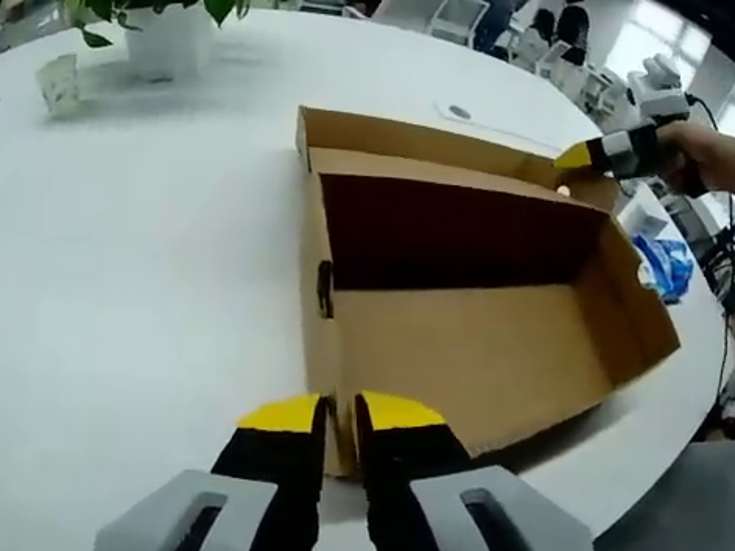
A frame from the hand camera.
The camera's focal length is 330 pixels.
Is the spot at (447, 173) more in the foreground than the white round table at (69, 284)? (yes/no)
No
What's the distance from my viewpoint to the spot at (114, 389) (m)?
0.16 m
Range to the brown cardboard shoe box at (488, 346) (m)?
0.24 m
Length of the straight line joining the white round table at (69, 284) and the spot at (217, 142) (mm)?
210 mm
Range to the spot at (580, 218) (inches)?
10 in
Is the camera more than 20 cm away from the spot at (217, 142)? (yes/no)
Yes
